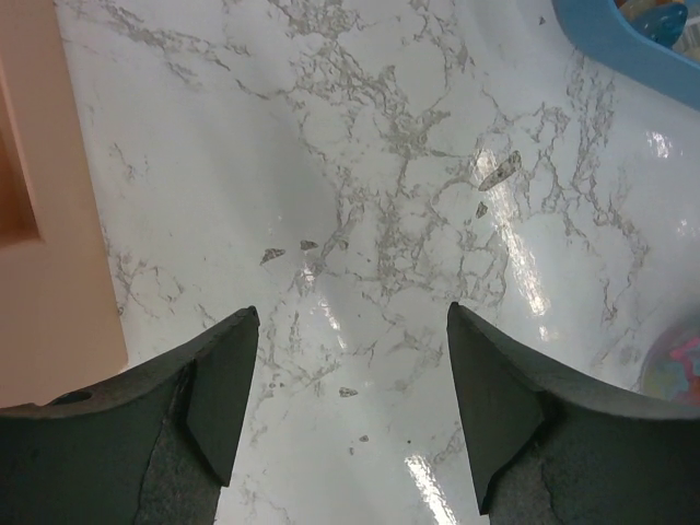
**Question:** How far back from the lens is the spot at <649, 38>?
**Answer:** The spot at <649, 38> sits about 176 millimetres away.

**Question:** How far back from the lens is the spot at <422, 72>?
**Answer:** The spot at <422, 72> sits about 205 millimetres away.

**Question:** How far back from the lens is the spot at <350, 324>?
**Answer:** The spot at <350, 324> sits about 239 millimetres away.

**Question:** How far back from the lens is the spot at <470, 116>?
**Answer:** The spot at <470, 116> sits about 211 millimetres away.

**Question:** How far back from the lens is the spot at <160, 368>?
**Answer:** The spot at <160, 368> sits about 91 millimetres away.

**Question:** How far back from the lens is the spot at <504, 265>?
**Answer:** The spot at <504, 265> sits about 232 millimetres away.

